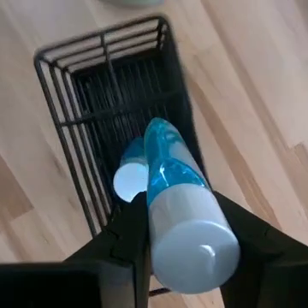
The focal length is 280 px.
How far must I push the gripper forward so the fingertips line up with the blue bottle at (126, 179)?
Answer: It's 3.7 cm.
Tell me the sideways distance I'd have to cover to line up with the blue bottle at (126, 179).
Answer: About 2.6 cm to the left, I think.
